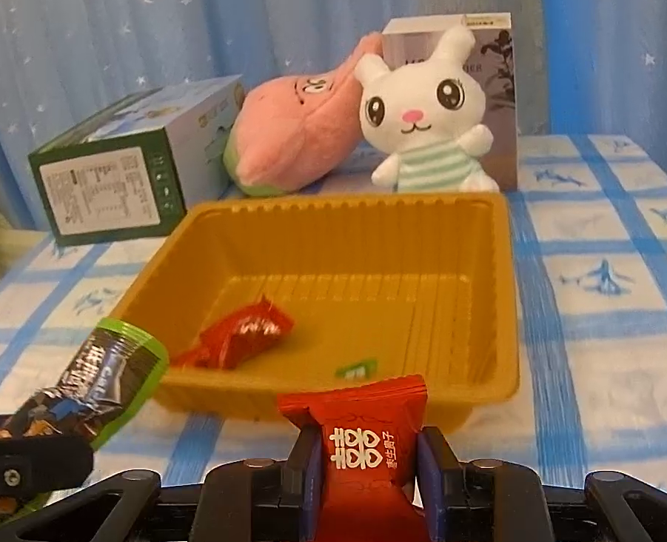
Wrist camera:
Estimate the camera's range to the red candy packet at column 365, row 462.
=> 0.129 m
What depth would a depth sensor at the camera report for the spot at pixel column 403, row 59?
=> 0.544 m
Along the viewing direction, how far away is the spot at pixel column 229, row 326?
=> 0.398 m
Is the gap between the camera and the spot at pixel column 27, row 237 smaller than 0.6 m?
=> no
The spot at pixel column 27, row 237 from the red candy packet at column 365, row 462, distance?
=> 1.320 m
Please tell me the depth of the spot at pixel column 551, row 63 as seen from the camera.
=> 0.699 m
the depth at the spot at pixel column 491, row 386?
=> 0.267 m
